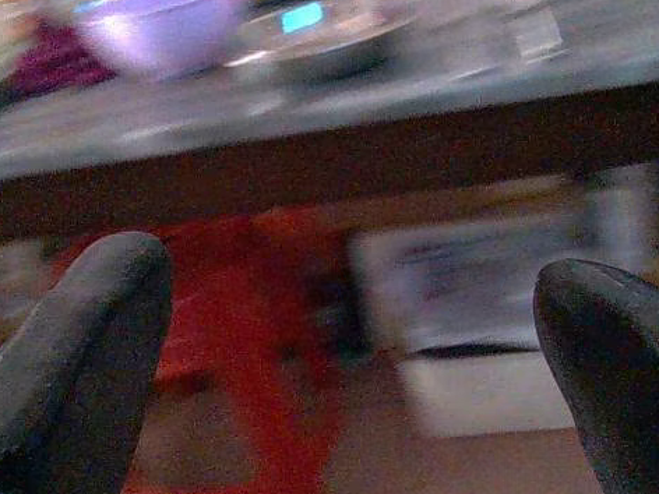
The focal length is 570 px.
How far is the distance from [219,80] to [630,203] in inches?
27.99

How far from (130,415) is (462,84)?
33.5 centimetres

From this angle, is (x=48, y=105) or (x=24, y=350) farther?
(x=48, y=105)

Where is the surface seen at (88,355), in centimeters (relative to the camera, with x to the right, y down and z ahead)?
(-2.8, 1.3, 6.6)

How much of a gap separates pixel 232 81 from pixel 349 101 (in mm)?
126

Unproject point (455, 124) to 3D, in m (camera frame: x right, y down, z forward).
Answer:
(0.083, -0.080, 0.371)

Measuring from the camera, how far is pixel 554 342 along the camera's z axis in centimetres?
9.7

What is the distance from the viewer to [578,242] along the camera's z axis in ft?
2.98

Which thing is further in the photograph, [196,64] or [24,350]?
[196,64]

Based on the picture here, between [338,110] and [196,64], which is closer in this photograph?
[338,110]

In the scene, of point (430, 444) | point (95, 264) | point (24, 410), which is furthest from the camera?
point (430, 444)

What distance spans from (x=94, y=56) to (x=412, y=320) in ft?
1.87

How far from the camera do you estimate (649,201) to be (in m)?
0.86

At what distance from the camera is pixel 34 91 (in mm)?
542

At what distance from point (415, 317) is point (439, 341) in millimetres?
56

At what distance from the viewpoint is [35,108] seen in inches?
20.05

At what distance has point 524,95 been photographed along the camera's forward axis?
35.5cm

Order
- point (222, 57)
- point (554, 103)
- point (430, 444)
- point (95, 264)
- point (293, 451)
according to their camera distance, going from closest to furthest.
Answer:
point (95, 264)
point (554, 103)
point (222, 57)
point (293, 451)
point (430, 444)

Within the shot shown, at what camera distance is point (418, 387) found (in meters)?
0.92

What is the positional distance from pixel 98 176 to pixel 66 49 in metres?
0.21

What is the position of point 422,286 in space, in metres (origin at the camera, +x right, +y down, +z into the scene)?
(0.147, 0.063, 0.902)

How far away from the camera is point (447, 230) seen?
96.1 centimetres

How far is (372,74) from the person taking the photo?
404mm
